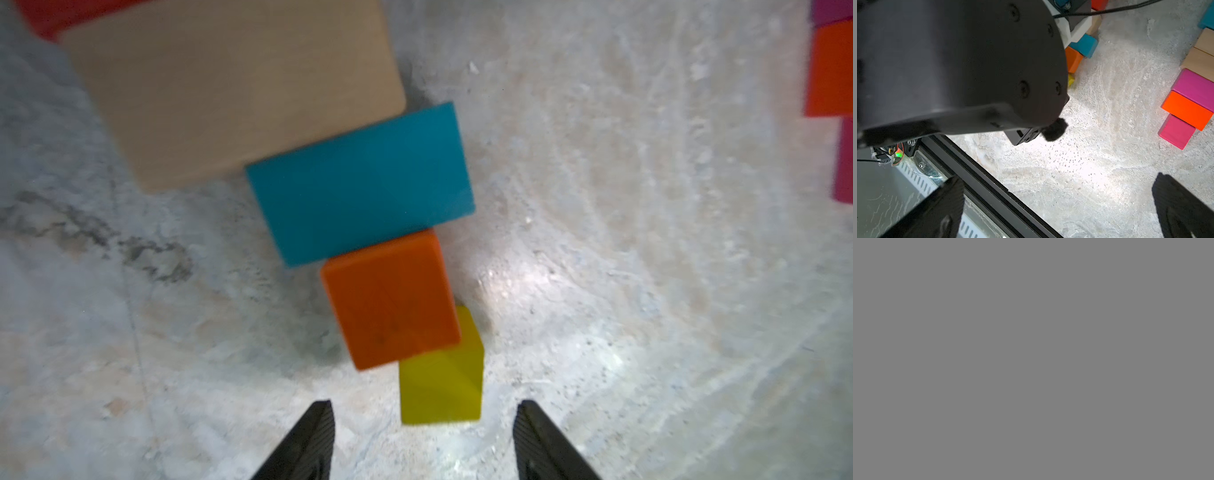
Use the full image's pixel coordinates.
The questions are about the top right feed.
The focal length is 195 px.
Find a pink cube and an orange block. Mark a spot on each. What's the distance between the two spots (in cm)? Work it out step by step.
Pink cube: pixel (1177, 130), depth ≈ 24.3 cm
Orange block: pixel (1187, 109), depth ≈ 24.0 cm
Difference in the image plane ≈ 2.7 cm
Depth difference = 24.3 - 24.0 = 0.3 cm
Distance = √(difference in the image plane² + depth difference²) = √(2.7² + 0.3²) = 2.7 cm
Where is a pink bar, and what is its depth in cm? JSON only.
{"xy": [1203, 91], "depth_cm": 23.4}
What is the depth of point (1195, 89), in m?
0.237
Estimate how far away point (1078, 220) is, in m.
0.289
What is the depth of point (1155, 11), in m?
0.266
